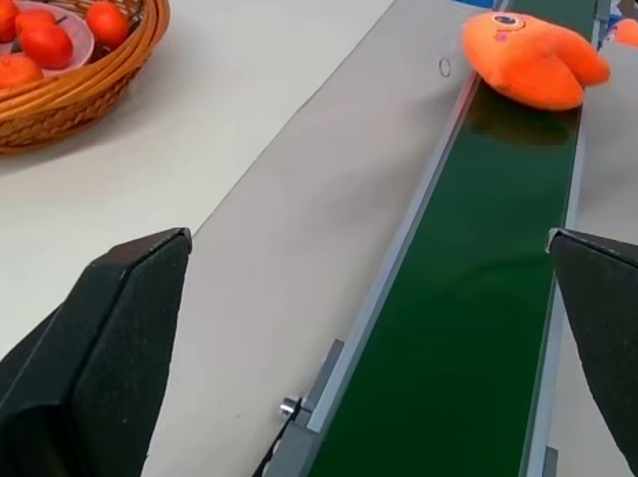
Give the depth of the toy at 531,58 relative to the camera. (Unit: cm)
36.0 cm.

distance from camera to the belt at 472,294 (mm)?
256 mm.

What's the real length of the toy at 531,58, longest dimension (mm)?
98 mm.

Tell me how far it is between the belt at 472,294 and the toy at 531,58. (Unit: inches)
7.5 in.

